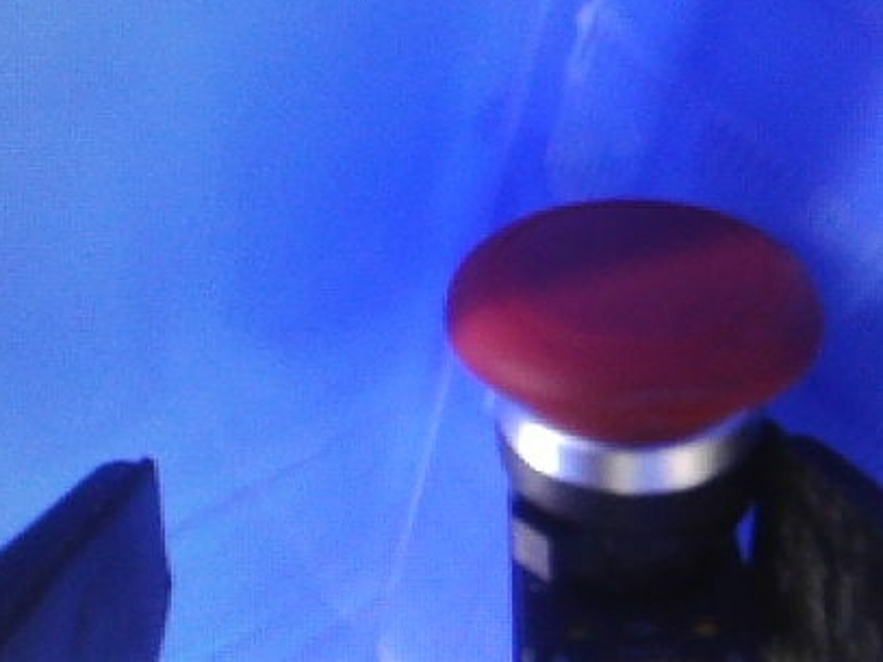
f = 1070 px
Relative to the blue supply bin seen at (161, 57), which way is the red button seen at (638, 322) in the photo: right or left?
right
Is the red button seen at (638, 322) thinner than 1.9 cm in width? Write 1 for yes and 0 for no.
0
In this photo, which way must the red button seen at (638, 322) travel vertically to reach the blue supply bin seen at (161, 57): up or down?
up
